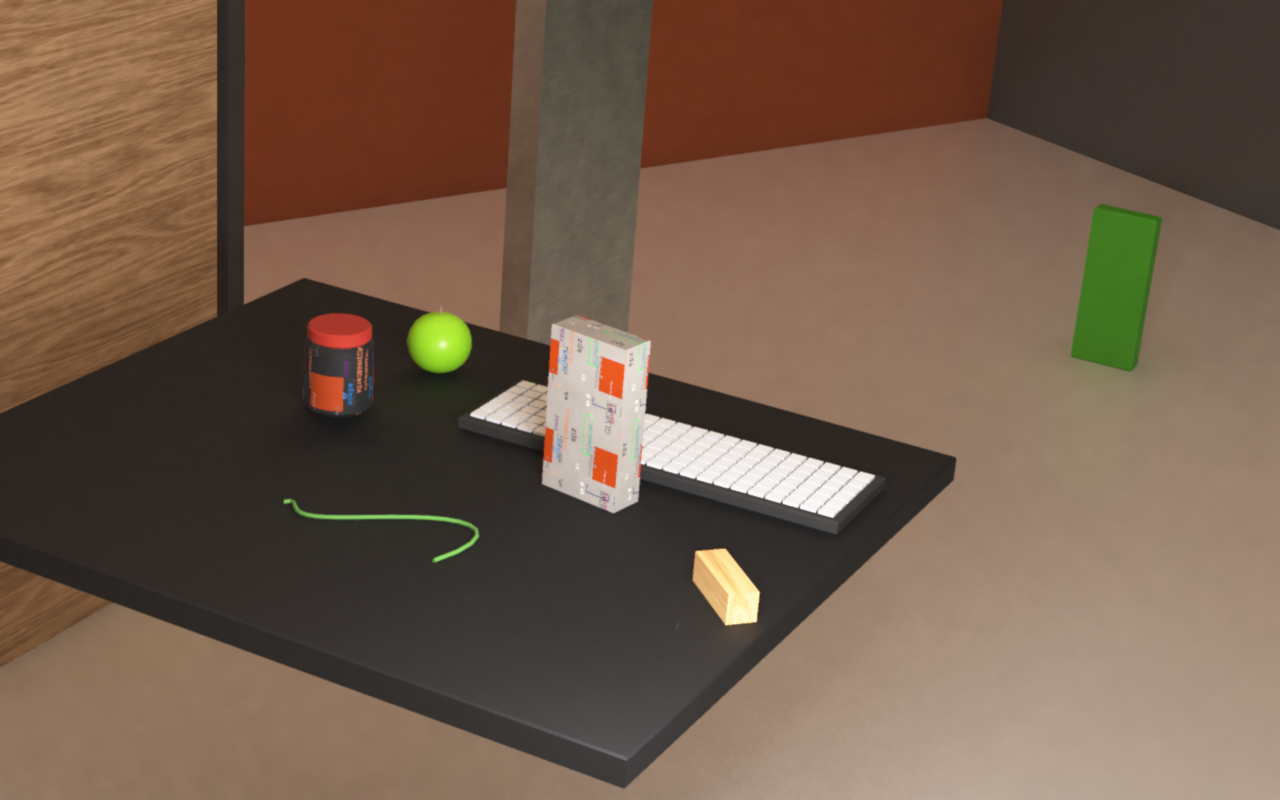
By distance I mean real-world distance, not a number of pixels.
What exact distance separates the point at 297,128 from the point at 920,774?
8.214ft

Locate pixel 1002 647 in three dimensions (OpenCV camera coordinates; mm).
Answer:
(567, 387, 3535)

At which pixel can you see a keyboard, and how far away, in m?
(703, 463), 2.311 m

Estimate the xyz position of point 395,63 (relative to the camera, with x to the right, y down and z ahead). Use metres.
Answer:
(-0.559, -0.769, 5.170)

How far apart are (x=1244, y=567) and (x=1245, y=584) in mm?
66

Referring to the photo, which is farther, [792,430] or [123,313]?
[123,313]

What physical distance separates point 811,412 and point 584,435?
2155 millimetres

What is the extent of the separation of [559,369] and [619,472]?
0.12 meters

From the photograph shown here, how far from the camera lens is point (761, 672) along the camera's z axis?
3408 mm

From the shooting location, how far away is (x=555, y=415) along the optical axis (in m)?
2.24

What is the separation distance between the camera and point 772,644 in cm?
205.2

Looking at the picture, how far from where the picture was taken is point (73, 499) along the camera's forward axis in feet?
7.12

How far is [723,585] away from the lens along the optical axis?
2.04 m

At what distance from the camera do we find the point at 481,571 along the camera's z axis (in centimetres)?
209.5

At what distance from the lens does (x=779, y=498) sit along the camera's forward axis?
2.25m

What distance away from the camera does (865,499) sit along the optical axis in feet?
7.46

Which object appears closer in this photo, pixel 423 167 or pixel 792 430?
pixel 792 430

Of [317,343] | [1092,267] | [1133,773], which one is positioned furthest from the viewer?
[1092,267]
